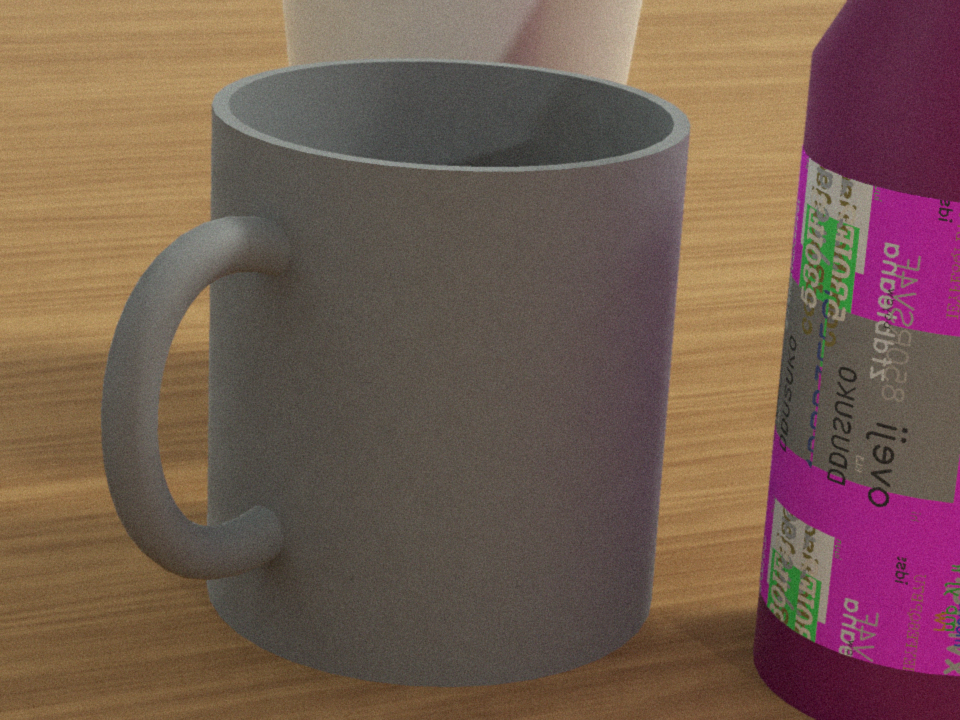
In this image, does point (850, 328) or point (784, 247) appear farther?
point (784, 247)

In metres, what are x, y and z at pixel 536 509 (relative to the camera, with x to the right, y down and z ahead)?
(0.010, 0.027, 0.420)

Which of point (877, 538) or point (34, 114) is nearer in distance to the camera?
point (877, 538)

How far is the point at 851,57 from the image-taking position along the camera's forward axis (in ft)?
1.284

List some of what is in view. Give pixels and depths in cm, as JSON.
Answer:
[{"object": "mug", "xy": [419, 367], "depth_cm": 40.7}]

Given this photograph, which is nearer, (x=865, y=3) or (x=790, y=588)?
(x=865, y=3)

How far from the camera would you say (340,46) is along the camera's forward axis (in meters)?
0.508

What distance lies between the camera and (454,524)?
1.368 ft

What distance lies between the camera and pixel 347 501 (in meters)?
0.418

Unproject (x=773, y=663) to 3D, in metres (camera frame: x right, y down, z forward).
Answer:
(0.055, 0.057, 0.431)

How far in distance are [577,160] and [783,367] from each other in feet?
0.250

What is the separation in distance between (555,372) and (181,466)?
139 mm

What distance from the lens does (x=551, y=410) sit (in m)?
0.414

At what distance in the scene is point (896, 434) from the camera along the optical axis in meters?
0.398

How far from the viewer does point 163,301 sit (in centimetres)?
39.2

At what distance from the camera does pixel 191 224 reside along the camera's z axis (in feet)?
2.313

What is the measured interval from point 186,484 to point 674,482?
11.1cm

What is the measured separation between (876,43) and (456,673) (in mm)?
138
